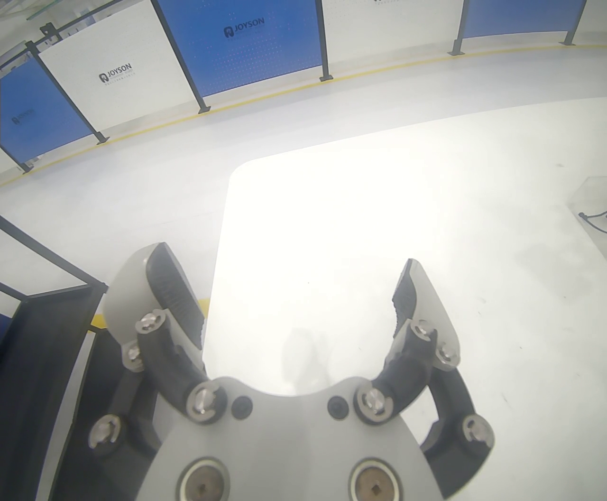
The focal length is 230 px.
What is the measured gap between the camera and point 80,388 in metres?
1.01

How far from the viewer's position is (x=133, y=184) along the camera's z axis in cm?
197.4

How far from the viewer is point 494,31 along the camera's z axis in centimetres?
213.7

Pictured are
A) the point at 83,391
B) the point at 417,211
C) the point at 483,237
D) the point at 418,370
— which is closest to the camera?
the point at 418,370

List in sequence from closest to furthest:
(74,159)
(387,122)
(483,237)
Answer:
(483,237), (387,122), (74,159)

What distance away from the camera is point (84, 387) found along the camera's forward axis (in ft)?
3.28

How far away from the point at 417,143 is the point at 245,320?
0.41 metres

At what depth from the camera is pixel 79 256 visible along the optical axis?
1.57 m

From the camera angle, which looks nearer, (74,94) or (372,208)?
(372,208)

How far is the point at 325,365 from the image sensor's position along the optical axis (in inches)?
8.60

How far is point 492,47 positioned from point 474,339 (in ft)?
12.29

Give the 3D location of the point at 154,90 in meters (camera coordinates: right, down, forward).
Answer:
(-1.520, -1.732, 2.345)

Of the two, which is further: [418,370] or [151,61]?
[151,61]

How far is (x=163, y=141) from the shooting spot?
237.7 centimetres

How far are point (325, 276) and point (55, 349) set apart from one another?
2.763 ft

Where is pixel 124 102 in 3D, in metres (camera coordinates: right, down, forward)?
(-1.894, -1.642, 2.380)

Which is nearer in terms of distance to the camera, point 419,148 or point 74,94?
point 419,148

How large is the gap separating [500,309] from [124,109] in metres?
3.51

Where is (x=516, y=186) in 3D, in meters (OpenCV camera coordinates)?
(0.307, -0.088, 0.296)

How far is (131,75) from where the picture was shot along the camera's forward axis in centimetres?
219.4

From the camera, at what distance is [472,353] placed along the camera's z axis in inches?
7.80

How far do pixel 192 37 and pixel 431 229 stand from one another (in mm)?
2954

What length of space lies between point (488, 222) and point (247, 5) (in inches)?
112.13
